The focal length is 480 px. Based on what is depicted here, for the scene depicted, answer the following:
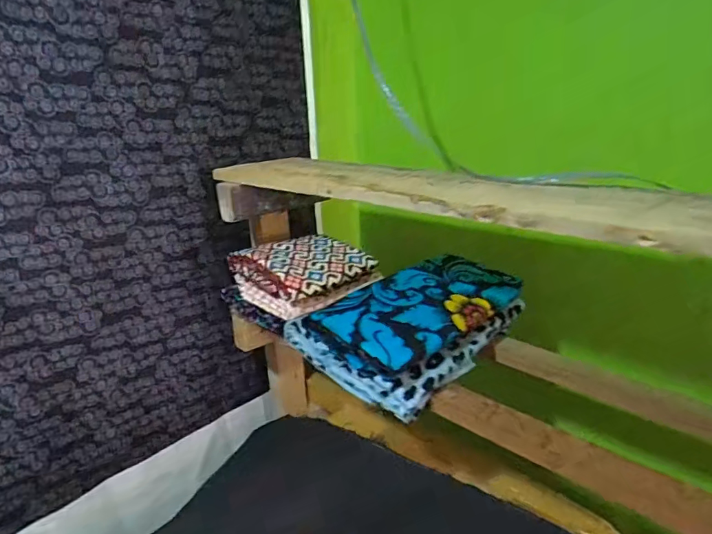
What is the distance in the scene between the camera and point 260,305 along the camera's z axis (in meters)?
0.683

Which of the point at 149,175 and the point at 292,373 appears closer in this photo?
the point at 149,175

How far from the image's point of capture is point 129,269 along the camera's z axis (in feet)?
2.344

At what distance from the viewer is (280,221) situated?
80.1cm

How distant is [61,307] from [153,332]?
144mm

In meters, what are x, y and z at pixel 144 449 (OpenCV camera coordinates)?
(-0.347, 0.299, 0.782)

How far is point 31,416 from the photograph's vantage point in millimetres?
645

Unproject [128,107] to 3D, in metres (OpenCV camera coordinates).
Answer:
(-0.318, -0.223, 0.665)

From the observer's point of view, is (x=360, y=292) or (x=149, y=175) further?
(x=149, y=175)

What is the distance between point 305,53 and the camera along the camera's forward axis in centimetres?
85.2

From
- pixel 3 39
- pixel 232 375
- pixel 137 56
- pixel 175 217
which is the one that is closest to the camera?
pixel 3 39

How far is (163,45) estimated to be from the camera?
67.9 cm

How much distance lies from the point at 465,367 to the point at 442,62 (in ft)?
1.753

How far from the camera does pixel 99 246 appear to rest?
0.675 metres

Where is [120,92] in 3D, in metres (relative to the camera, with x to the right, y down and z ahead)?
(-0.323, -0.240, 0.653)

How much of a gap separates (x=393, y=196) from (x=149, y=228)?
0.414 m

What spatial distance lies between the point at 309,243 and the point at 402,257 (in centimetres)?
39.8

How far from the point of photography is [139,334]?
0.742 m

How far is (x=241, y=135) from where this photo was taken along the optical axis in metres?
0.795

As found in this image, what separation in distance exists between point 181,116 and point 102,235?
21.1 centimetres

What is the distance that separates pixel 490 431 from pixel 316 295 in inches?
11.25

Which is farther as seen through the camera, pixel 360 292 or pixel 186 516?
pixel 186 516

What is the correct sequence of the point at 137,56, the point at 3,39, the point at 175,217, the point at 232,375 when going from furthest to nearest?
the point at 232,375 → the point at 175,217 → the point at 137,56 → the point at 3,39
